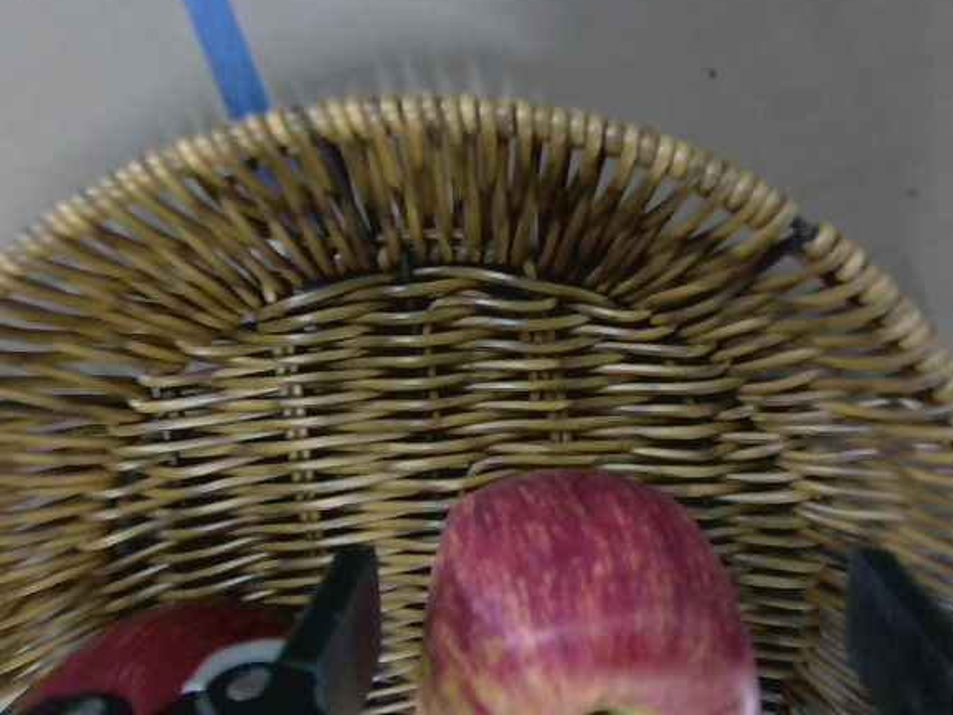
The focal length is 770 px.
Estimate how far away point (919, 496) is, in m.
0.172
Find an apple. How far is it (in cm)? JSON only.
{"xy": [582, 591], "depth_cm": 13.6}
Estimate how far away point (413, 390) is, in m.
0.193
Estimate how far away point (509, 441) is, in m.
0.196
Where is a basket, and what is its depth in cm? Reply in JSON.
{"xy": [327, 317], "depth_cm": 18.4}
